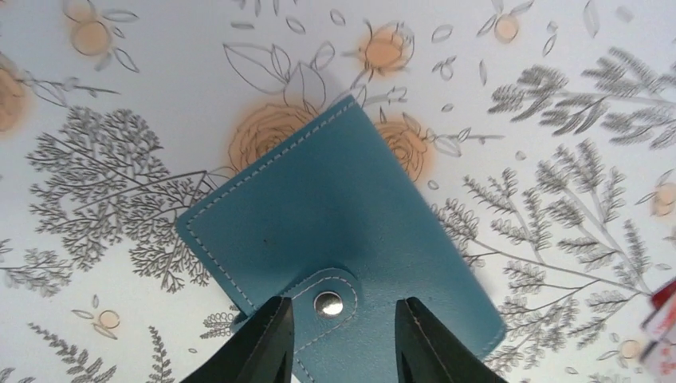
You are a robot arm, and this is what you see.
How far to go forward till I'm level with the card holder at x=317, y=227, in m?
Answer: About 0.026 metres
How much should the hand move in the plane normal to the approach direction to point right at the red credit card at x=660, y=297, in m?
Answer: Right: 0.138 metres and down: 0.034 metres
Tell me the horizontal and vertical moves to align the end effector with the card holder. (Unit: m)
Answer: Left: 0.009 metres and up: 0.013 metres
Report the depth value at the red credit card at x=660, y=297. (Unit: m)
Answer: About 0.149 metres
